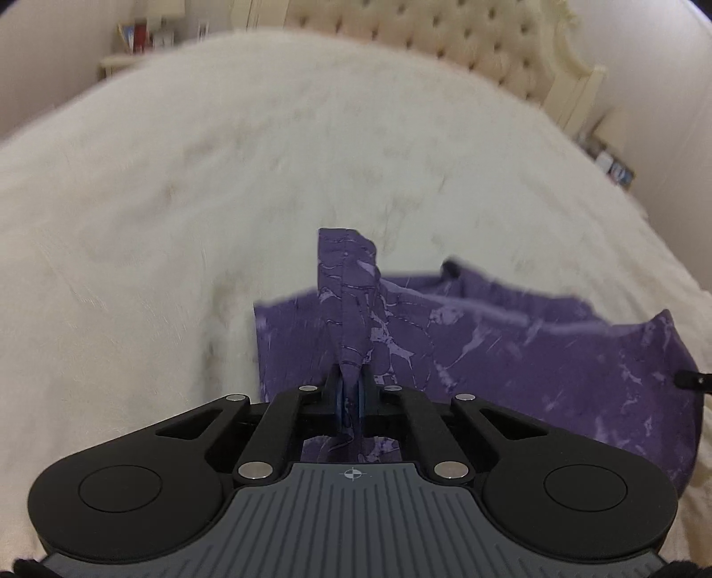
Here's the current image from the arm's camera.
How much is the distance from the point at column 545, row 118 to the point at column 608, row 166? Use centimeters. Format: JSON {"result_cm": 54.1}
Given the tufted cream headboard at column 467, row 40 and the point at column 487, row 240, return the one farther from the camera. Format: JSON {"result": "tufted cream headboard at column 467, row 40"}
Where in the image can you see a cream bedspread? Format: JSON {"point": [222, 200]}
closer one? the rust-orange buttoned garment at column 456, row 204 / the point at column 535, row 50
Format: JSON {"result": null}
